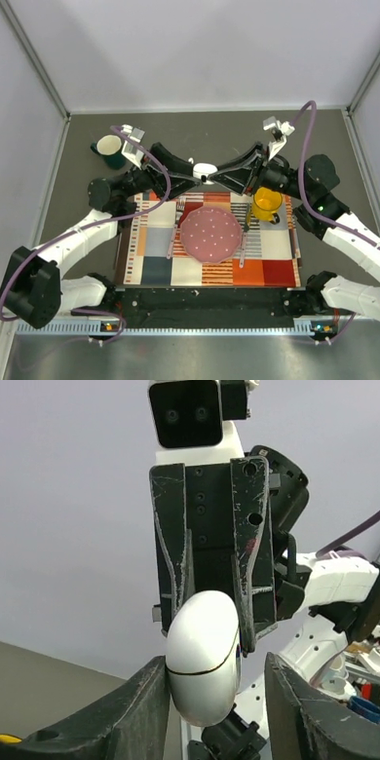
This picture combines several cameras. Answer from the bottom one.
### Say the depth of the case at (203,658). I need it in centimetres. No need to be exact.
13 centimetres.

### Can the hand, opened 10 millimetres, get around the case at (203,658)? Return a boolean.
False

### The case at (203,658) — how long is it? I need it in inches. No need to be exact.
2 inches.

